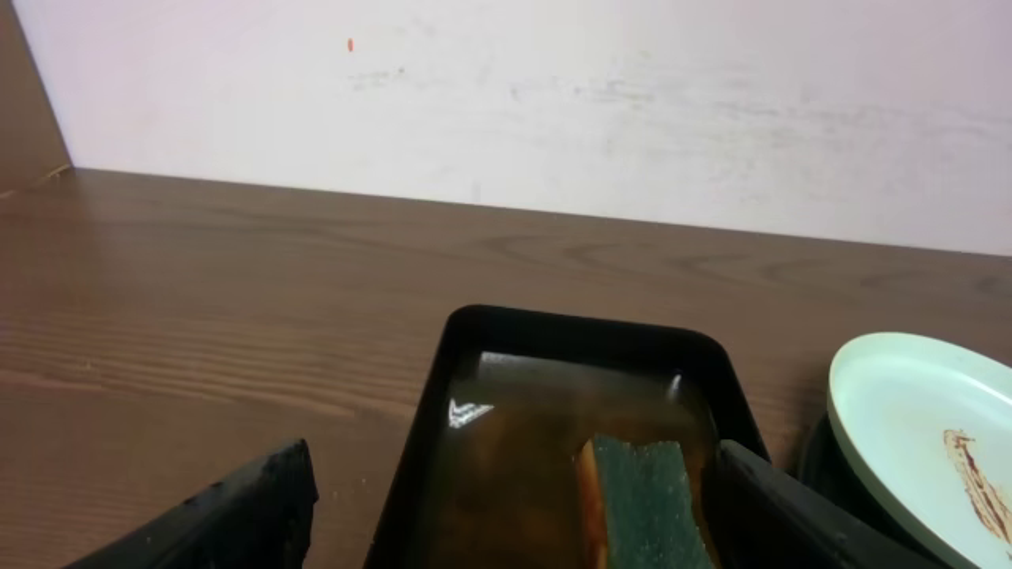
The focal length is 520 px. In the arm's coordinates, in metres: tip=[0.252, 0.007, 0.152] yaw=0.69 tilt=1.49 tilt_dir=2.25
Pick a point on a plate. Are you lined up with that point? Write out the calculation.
Plate: at (919, 392)
Going straight down, the gripper lands: below the picture
Error right in the picture: about 0.289 m
Error up in the picture: about 0.192 m
Picture right, in the arm's axes = (cos(yaw), sin(yaw)) = (cos(0.69), sin(0.69)) = (0.771, 0.637)
Picture up, in the arm's axes = (-sin(yaw), cos(yaw)) = (-0.637, 0.771)
Move = error right * picture right + error up * picture up = 0.289 * (0.771, 0.637) + 0.192 * (-0.637, 0.771) = (0.101, 0.332) m
Target = tip + move = (0.252, 0.007) + (0.101, 0.332) = (0.353, 0.339) m
Distance to move = sqrt(0.101^2 + 0.332^2) = 0.347 m
Lined up (within 0.02 m)? 0.347 >= 0.02, so no
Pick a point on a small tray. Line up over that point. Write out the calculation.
Small tray: at (546, 380)
Going straight down, the gripper lands: below the picture
Error right in the picture: about 0.039 m
Error up in the picture: about 0.203 m
Picture right, in the arm's axes = (cos(yaw), sin(yaw)) = (cos(0.69), sin(0.69)) = (0.771, 0.637)
Picture up, in the arm's axes = (-sin(yaw), cos(yaw)) = (-0.637, 0.771)
Move = error right * picture right + error up * picture up = 0.039 * (0.771, 0.637) + 0.203 * (-0.637, 0.771) = (-0.099, 0.181) m
Target = tip + move = (0.252, 0.007) + (-0.099, 0.181) = (0.153, 0.188) m
Distance to move = sqrt((-0.099)^2 + 0.181^2) = 0.206 m
Lined up to begin with (within 0.02 m)? 0.206 >= 0.02, so no
